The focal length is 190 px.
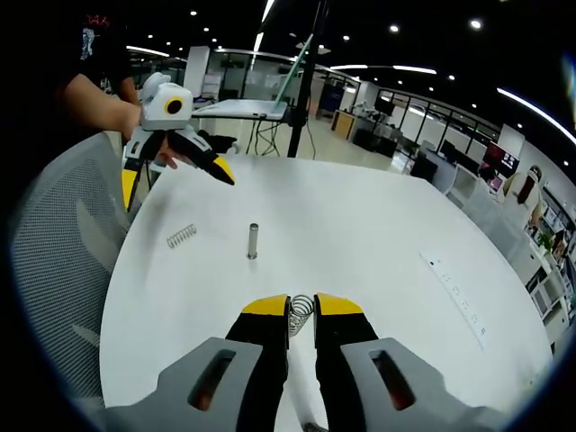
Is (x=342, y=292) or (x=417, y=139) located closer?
(x=342, y=292)

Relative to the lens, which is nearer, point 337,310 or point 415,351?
point 337,310

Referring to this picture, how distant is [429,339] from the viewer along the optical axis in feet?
0.61

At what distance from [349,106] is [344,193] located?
6.28 meters

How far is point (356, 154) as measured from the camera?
4.23 meters

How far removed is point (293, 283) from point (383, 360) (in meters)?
0.21

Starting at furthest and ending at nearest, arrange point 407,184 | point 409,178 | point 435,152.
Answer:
point 435,152, point 409,178, point 407,184

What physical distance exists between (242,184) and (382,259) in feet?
1.12

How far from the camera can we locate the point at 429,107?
418.8 cm

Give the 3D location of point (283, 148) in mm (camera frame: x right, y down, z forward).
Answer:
(-203, -1040, 2973)

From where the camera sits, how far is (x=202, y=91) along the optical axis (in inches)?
168.29

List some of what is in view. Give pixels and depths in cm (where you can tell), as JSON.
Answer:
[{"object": "white power strip", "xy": [454, 297]}, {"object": "loose spring", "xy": [182, 237], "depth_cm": 25.6}]

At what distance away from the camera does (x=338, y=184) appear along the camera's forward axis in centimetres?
54.1

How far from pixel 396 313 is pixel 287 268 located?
0.590ft

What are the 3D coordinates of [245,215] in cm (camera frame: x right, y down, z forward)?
(-9.3, 0.6, 33.9)

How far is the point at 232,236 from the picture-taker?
29.0 cm

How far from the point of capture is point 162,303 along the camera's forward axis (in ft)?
0.55

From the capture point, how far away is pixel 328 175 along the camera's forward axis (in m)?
0.58
